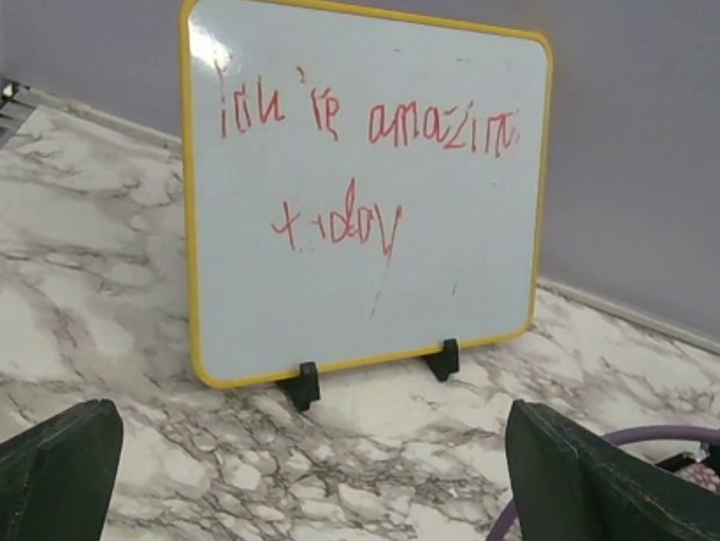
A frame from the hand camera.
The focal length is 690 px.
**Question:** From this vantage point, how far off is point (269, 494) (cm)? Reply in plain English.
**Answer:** The range from the camera to point (269, 494) is 48.6 cm.

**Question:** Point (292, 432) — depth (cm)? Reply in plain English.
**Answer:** Seen from the camera, point (292, 432) lies at a depth of 53.1 cm.

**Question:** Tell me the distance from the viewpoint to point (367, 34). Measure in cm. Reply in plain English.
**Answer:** From the viewpoint of this photo, point (367, 34) is 53.6 cm away.

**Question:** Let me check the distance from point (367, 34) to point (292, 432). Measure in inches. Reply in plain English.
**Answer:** A string stretched from point (367, 34) to point (292, 432) would measure 12.2 in.

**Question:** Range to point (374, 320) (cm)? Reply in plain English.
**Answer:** In this image, the depth of point (374, 320) is roughly 57.8 cm.

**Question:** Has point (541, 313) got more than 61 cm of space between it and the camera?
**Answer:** yes

